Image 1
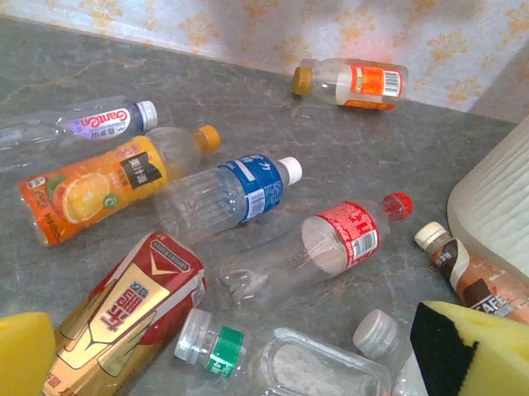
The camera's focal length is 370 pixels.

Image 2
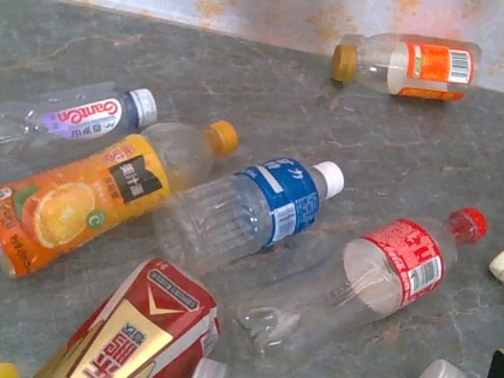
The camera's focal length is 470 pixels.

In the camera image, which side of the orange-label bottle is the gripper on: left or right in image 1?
Right.

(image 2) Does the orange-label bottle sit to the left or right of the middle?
Left.

